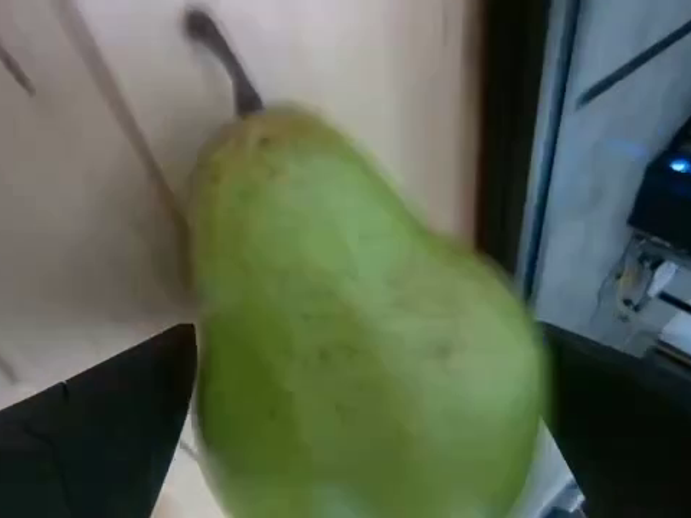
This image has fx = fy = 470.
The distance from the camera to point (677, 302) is 371.4cm.
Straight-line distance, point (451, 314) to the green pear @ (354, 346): 1.7cm.
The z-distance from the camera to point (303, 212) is 7.9cm.
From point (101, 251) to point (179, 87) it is 3.6cm.
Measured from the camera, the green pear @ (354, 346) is 7.5cm away.
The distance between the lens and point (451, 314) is 7.9cm.
